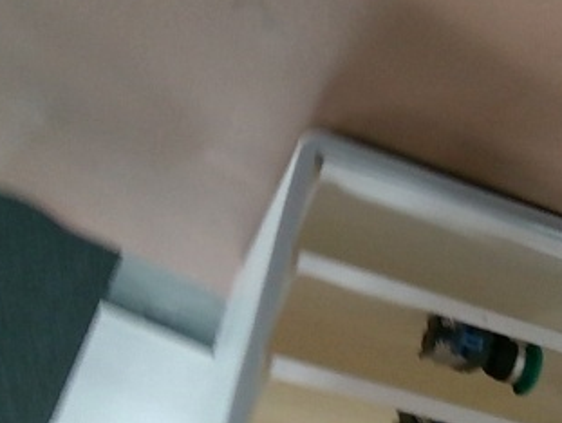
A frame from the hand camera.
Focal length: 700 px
Please estimate how far the point at <394, 234> lies from the green-capped button located at <485, 353>.
A) 101 mm
B) 150 mm
A

Measure how far the point at <282, 282> and the point at <393, 411> are from each other.
A) 223 mm
B) 117 mm
B

depth of the point at <396, 344>
A) 265 mm
B) 149 mm
C) 472 mm
D) 84 mm
C

Tell me which of the green-capped button located at <485, 353> and the point at <327, 46> is more distant from the lens.
A) the point at <327, 46>
B) the green-capped button located at <485, 353>
B

the point at <282, 282> or the point at <33, 65> nearer to camera
A) the point at <282, 282>
B) the point at <33, 65>
A

Compute the depth of the point at <393, 411> in camera coordinates.
A) 450 mm
B) 658 mm
A

What's the camera depth reading for the point at <394, 234>?
A) 753 mm
B) 484 mm
C) 311 mm
D) 200 mm
B

